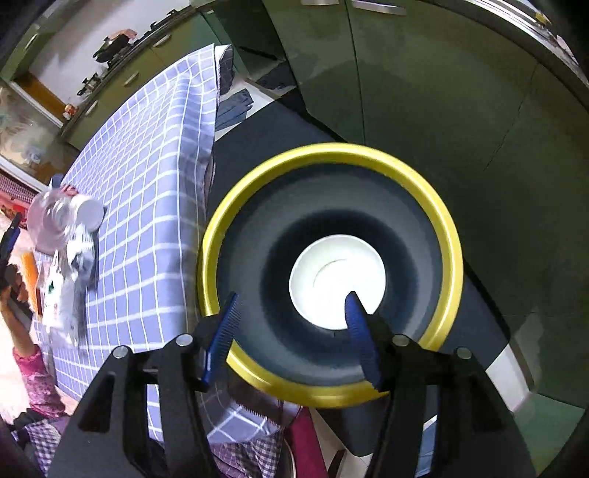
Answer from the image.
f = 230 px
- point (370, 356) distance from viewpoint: 0.077 meters
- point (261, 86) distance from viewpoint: 1.318 meters
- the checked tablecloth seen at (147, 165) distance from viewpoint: 0.226 meters
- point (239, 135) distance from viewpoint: 1.186 meters
